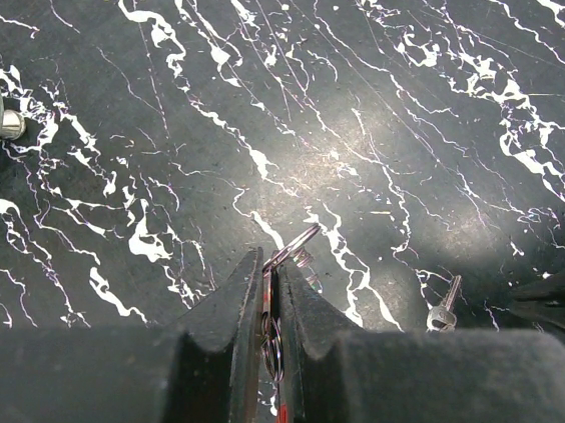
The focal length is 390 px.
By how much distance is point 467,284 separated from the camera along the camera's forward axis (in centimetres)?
35.1

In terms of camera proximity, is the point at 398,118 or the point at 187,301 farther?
the point at 398,118

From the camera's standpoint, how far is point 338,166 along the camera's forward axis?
14.16 inches

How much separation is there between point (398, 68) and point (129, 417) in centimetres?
39.6

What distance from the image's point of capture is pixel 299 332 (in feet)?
0.25

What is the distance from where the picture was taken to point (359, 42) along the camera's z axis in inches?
14.78

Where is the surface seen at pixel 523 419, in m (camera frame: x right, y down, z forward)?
(0.018, 0.015, 0.029)

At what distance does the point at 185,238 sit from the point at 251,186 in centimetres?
7.5

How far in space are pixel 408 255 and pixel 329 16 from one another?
0.782 ft

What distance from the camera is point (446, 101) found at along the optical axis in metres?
0.37

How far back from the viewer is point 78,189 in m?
0.35

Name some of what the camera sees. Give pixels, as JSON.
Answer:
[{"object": "keyring", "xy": [300, 241]}]

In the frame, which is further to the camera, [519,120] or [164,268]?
[519,120]

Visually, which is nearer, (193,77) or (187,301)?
(187,301)

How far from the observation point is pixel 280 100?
1.198 feet

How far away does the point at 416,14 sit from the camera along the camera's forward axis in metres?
0.38

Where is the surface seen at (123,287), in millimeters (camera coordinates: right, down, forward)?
(-139, 67, 339)

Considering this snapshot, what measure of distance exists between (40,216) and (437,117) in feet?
1.22
